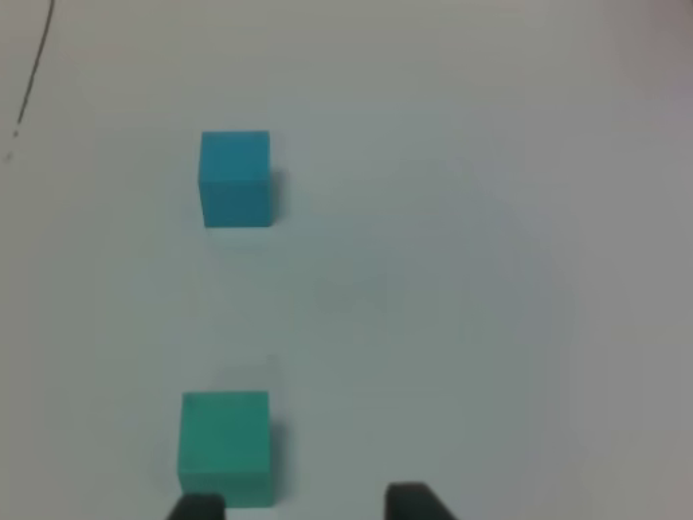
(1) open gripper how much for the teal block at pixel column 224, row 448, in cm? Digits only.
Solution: 4.1
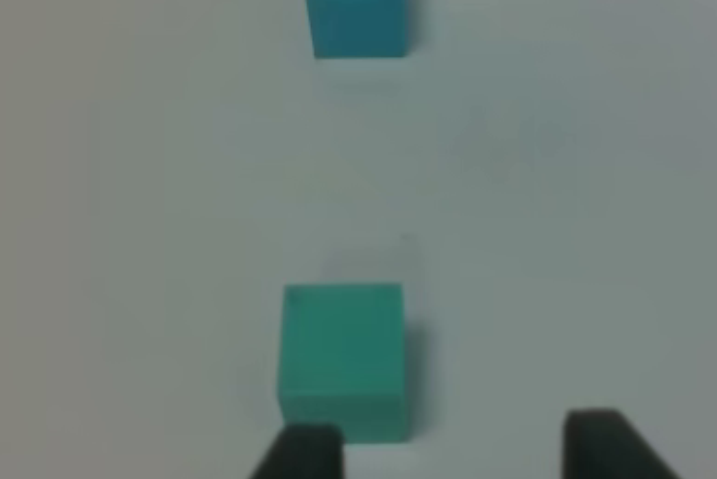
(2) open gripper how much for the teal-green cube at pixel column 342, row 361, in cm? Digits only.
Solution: 4.1
